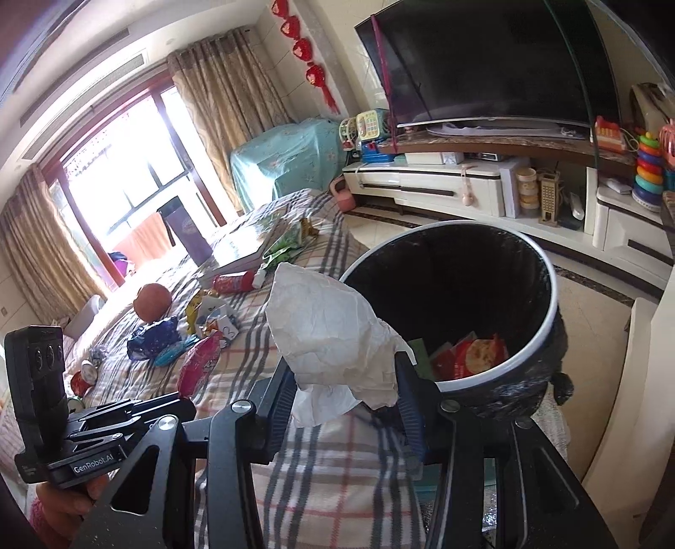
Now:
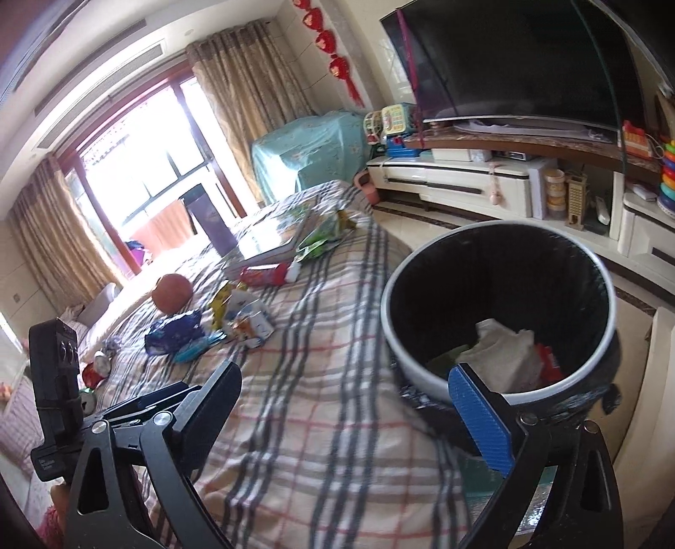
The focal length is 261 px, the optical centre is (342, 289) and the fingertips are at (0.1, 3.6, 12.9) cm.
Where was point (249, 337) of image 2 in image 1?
[217, 339]
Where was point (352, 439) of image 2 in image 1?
[300, 425]
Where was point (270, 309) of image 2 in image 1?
[238, 313]
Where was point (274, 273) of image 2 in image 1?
[241, 280]
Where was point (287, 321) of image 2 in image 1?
[251, 324]
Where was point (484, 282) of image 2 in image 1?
[438, 281]
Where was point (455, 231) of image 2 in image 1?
[405, 233]
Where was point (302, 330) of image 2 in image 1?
[263, 331]
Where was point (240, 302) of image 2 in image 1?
[210, 308]
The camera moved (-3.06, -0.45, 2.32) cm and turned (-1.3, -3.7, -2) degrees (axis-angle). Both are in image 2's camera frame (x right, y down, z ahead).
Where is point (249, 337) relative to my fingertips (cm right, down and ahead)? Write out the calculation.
In image 1: (217, 339)
Lens distortion: too large to triangulate
Depth by eye ≈ 25.8 cm
Right of the camera ≈ -9.9 cm
Down from the camera ≈ 5.0 cm
From the fingertips = (right, down, depth) - fingertips = (-9.9, 5.0, 25.8) - (0.1, 3.6, 12.9) = (-10.0, 1.4, 12.9) cm
Would the fingertips close on that exact spot? no
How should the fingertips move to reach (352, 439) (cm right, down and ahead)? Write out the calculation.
In image 1: (300, 425)
Lens distortion: too large to triangulate
Depth by eye ≈ 15.7 cm
Right of the camera ≈ 0.6 cm
Down from the camera ≈ 10.2 cm
From the fingertips = (right, down, depth) - fingertips = (0.6, 10.2, 15.7) - (0.1, 3.6, 12.9) = (0.5, 6.6, 2.8) cm
Would the fingertips close on that exact spot? no
